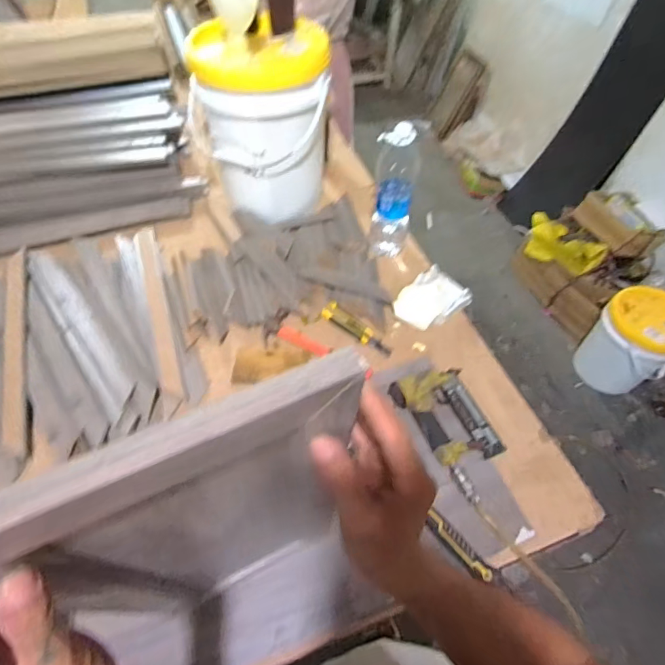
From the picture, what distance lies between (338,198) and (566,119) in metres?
1.697

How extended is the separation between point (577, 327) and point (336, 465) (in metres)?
1.993

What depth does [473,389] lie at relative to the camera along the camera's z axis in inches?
32.49

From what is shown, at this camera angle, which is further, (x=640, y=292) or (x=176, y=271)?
(x=640, y=292)

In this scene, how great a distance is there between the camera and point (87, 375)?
0.776m

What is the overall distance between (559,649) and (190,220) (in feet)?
3.520

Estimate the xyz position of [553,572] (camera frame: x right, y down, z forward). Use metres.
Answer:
(0.763, 0.829, 1.451)

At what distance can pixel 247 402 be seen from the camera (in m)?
0.212

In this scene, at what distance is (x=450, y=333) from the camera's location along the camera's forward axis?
91.3cm

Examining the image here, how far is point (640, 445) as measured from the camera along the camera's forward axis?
67.97 inches

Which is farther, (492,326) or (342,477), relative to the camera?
(492,326)

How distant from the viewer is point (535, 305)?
2.048 meters

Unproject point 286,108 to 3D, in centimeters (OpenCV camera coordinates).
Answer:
(-9.7, -47.0, 88.1)

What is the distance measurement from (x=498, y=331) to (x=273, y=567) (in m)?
1.699

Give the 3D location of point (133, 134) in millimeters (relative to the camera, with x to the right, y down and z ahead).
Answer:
(-530, -526, 1117)

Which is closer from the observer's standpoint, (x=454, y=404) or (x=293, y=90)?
(x=454, y=404)

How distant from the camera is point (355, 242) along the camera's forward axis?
3.435 feet

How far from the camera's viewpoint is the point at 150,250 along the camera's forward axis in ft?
3.317

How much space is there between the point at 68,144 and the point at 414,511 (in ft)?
4.093

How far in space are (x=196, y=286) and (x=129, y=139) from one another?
50.0 cm

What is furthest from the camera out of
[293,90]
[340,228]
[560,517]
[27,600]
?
[340,228]

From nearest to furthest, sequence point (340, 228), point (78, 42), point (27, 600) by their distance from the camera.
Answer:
point (27, 600) → point (340, 228) → point (78, 42)

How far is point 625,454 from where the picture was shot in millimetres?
1677
